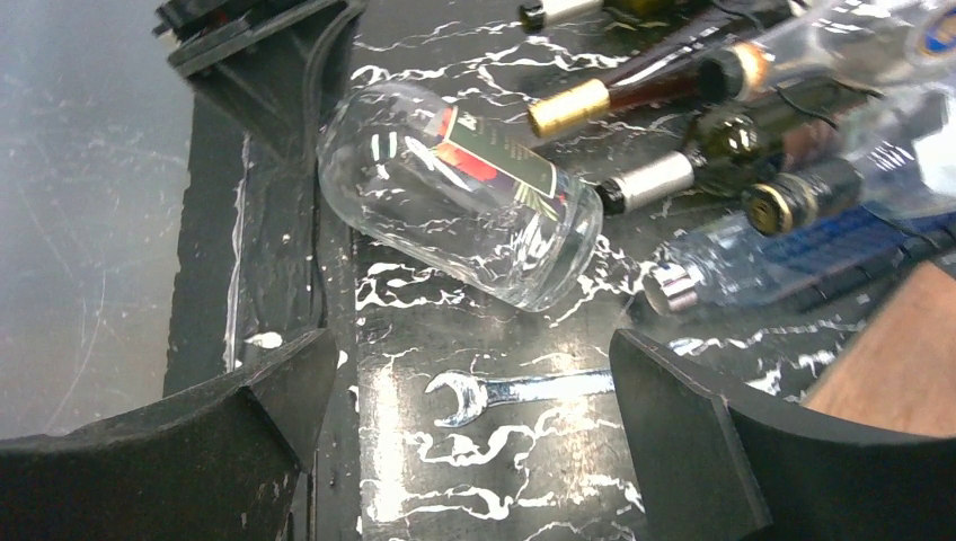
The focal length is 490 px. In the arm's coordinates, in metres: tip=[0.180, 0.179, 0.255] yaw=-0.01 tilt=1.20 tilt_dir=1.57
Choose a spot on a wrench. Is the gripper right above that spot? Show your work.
Wrench: at (483, 393)
Spot straight below the gripper: (479, 400)
Offset right in the image ≈ 0.003 m
Offset up in the image ≈ 0.005 m
Image right, in the arm's axes = (cos(yaw), sin(yaw)) = (cos(-0.01), sin(-0.01)) = (1.000, -0.010)
Image up, in the arm's axes = (-sin(yaw), cos(yaw)) = (0.010, 1.000)
Move = offset right × image right + offset up × image up = 0.003 × (1.000, -0.010) + 0.005 × (0.010, 1.000) = (0.003, 0.005) m
Goal = tip + move = (0.180, 0.179) + (0.003, 0.005) = (0.183, 0.184) m
Length of the move = √(0.003² + 0.005²) = 0.006 m
Lined up (within 0.02 m)? 0.006 < 0.02, so yes
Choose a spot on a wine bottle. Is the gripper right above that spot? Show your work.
Wine bottle: at (655, 78)
Spot straight below the gripper: (479, 400)
Offset right in the image ≈ 0.149 m
Offset up in the image ≈ 0.252 m
Image right, in the arm's axes = (cos(yaw), sin(yaw)) = (cos(-0.01), sin(-0.01)) = (1.000, -0.010)
Image up, in the arm's axes = (-sin(yaw), cos(yaw)) = (0.010, 1.000)
Move = offset right × image right + offset up × image up = 0.149 × (1.000, -0.010) + 0.252 × (0.010, 1.000) = (0.152, 0.251) m
Goal = tip + move = (0.180, 0.179) + (0.152, 0.251) = (0.332, 0.430) m
Length of the move = √(0.152² + 0.251²) = 0.293 m
Lined up (within 0.02 m)? 0.293 ≥ 0.02, so no
